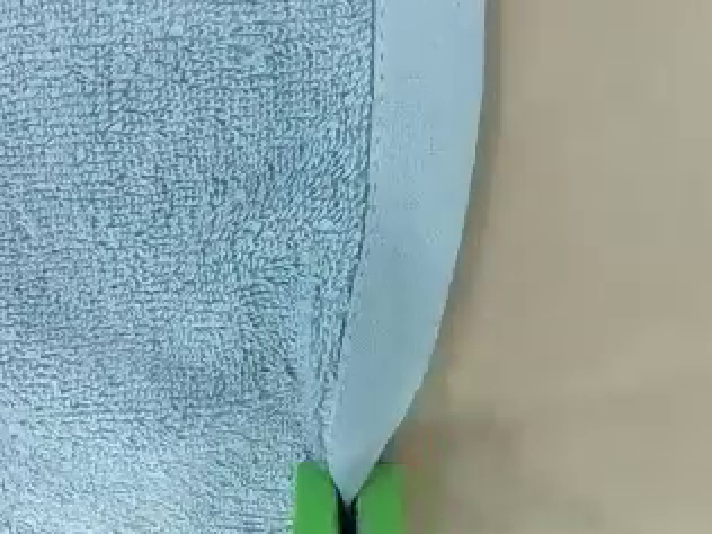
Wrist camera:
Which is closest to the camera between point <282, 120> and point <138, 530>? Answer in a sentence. Point <282, 120> is closer to the camera.
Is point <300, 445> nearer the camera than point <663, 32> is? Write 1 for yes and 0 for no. 0
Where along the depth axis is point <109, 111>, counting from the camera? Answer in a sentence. Point <109, 111> sits about 14.1cm away.
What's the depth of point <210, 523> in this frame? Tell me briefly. Depth: 16.6cm.
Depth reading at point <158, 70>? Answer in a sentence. The depth is 13.8cm.
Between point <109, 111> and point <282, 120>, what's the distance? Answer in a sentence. I'd say 3.2cm.
